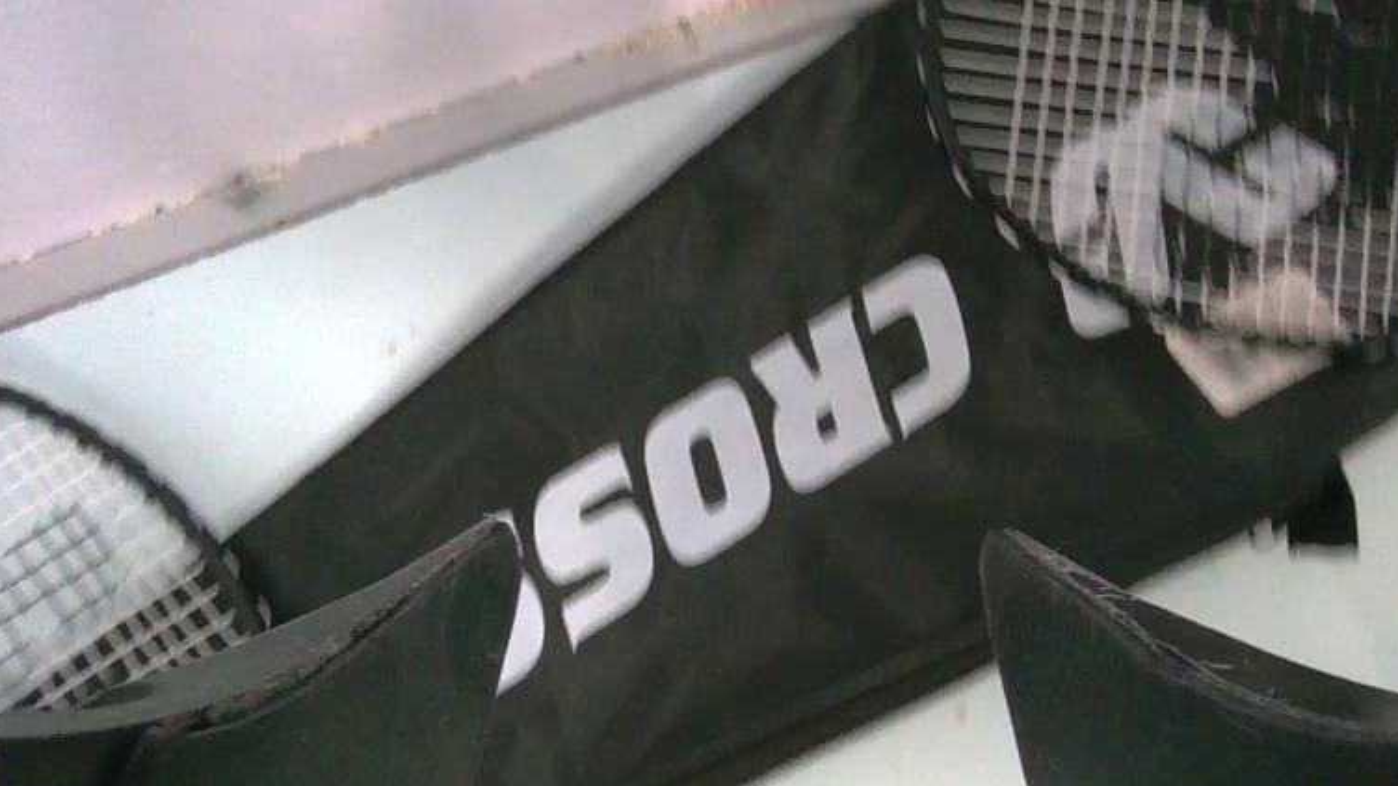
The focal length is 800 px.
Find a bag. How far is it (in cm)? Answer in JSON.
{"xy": [792, 391], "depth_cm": 28.1}
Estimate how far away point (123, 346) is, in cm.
27.7
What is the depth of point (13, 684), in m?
0.26
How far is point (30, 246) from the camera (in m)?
0.28
